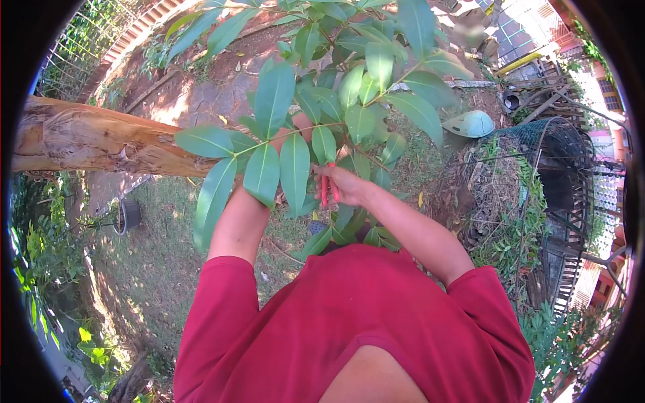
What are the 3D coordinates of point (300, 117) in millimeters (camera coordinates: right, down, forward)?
(-58, -208, 448)

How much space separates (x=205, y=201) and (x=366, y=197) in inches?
12.16

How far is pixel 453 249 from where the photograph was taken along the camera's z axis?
1.052 feet

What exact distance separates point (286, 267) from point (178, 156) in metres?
1.255

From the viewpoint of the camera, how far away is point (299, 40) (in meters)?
0.352

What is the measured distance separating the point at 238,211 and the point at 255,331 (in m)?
0.177

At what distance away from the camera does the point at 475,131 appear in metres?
1.102

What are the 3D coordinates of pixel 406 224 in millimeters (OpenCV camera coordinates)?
(159, 34, 383)

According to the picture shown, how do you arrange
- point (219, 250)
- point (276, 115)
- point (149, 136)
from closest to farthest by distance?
1. point (219, 250)
2. point (276, 115)
3. point (149, 136)

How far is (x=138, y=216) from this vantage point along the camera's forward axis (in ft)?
4.930

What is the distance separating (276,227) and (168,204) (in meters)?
1.129

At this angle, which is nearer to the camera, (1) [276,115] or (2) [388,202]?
(1) [276,115]

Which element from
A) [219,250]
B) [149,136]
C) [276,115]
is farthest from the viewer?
[149,136]

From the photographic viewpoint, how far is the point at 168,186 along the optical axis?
1497 mm

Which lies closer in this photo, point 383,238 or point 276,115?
point 276,115

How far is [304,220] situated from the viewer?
1.489 m

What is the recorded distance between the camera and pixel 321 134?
351 mm

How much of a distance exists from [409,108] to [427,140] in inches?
54.41

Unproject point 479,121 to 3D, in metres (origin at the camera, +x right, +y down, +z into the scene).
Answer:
(1.091, -0.604, 1.061)

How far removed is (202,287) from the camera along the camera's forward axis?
0.214 m

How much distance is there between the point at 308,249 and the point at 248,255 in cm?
43.1

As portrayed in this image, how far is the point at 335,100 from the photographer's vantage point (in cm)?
39.7

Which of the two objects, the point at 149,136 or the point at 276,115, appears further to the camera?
the point at 149,136
